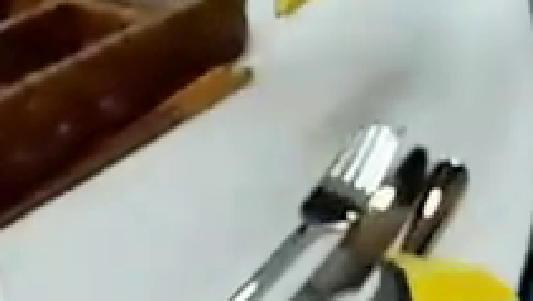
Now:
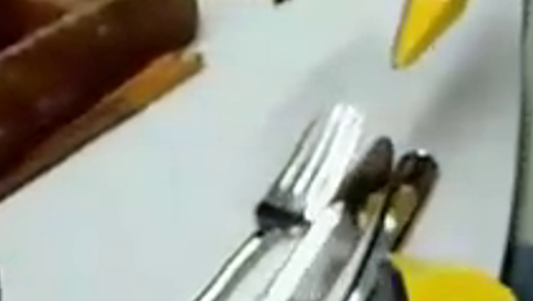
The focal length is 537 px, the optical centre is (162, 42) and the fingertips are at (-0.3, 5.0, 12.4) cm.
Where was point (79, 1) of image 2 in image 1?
[138, 14]
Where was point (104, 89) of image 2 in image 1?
[162, 95]
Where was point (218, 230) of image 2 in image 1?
[266, 225]
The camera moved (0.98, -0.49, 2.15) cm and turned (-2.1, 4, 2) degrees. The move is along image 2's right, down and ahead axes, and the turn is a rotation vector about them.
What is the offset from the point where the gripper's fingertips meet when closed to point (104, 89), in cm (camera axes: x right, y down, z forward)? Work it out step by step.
In image 1: (162, 95)
Lens distortion: small
Corrected for the turn = (162, 95) rotated by (2.1, -4, -2) degrees = (126, 76)
Parallax in x = 126 - 104 = 22 px
Pixels from centre = 126 - 162 = -36 px
Depth = (focal length · move right - pixels from centre · move ahead) / parallax = (537 · 0.98 - (-36) · 2.15) / 22 = (526.26 - (-77.4)) / 22 = 603.66 / 22 = 27.4 cm
Right of the camera = (x - centre x) · depth / focal length = (104 - 162) · 27.4 / 537 = -3.0 cm
Down from the camera = (y - centre y) · depth / focal length = (89 - 42) · 27.4 / 537 = 2.4 cm
From the fingertips = (right, down, depth) - fingertips = (-3.0, 2.4, 27.4) - (-0.3, 5.0, 12.4) = (-2.7, -2.6, 15.0) cm
Between the fingers? no
